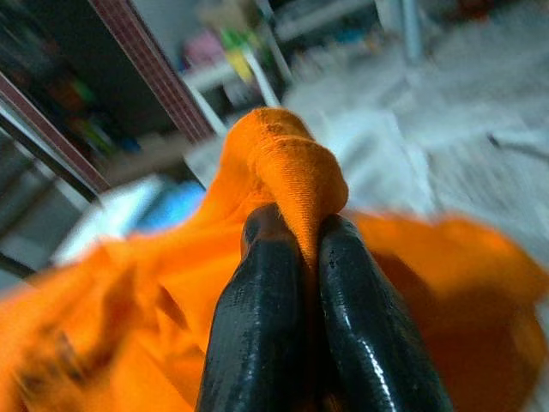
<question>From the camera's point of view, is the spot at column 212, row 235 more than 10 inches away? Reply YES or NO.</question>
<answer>NO.</answer>
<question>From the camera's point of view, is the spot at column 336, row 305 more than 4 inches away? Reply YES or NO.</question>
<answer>NO.</answer>
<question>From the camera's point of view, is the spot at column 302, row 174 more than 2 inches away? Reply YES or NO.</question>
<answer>YES.</answer>
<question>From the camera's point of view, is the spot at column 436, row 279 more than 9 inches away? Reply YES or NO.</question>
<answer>NO.</answer>
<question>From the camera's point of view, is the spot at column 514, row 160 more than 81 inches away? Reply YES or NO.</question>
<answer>NO.</answer>
